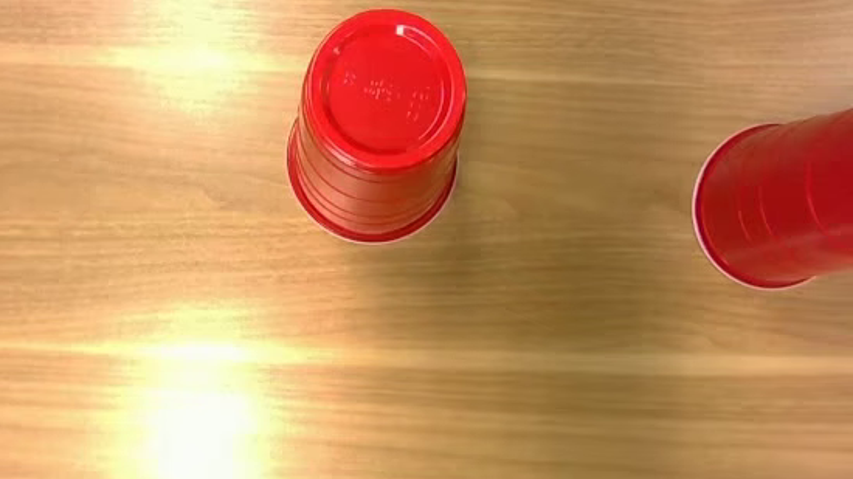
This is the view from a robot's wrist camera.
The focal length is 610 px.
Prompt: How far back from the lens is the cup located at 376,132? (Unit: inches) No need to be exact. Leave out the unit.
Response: 9

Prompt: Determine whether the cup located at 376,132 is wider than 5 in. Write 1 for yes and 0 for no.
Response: 0

